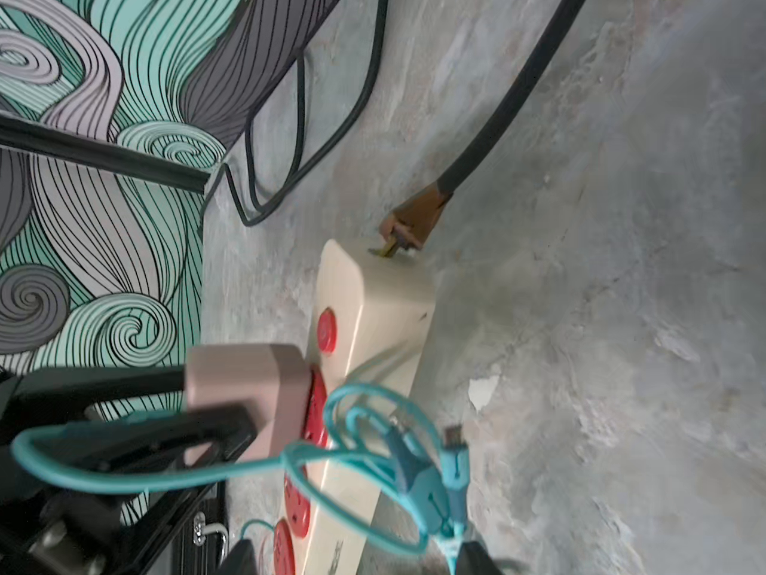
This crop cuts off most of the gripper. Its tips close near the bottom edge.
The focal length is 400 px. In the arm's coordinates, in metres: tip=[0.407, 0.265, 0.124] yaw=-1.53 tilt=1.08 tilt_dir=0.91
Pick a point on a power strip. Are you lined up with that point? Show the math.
Power strip: pixel (373, 310)
Going straight down, the gripper lands at: (594, 497)
Offset right in the picture ≈ -0.025 m
Offset up in the picture ≈ 0.064 m
Picture right, in the arm's axes = (cos(yaw), sin(yaw)) = (cos(-1.53), sin(-1.53)) = (0.041, -0.999)
Picture up, in the arm's axes = (-sin(yaw), cos(yaw)) = (0.999, 0.041)
Move = offset right × picture right + offset up × picture up = -0.025 × (0.041, -0.999) + 0.064 × (0.999, 0.041) = (0.063, 0.028) m
Target = tip + move = (0.407, 0.265) + (0.063, 0.028) = (0.470, 0.293) m
Distance to move = √(0.063² + 0.028²) = 0.069 m
Lined up (within 0.02 m)? 0.069 ≥ 0.02, so no
